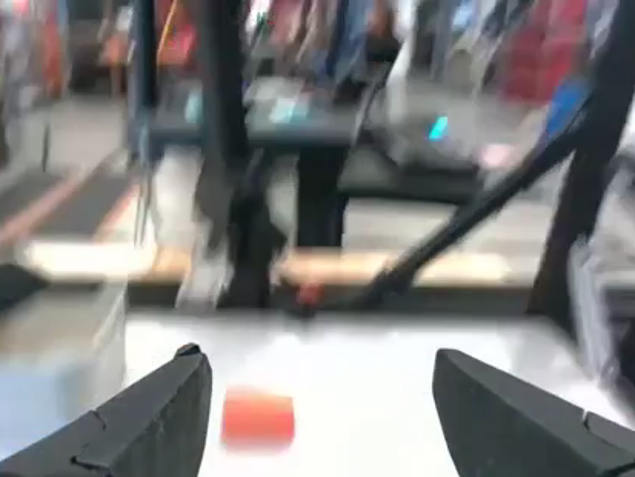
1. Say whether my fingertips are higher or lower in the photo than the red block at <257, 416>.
higher
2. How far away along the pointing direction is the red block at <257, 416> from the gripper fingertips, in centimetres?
24.8 centimetres
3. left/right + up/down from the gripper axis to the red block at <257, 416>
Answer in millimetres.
29 millimetres to the left / 187 millimetres down
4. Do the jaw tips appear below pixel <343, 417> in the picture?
no
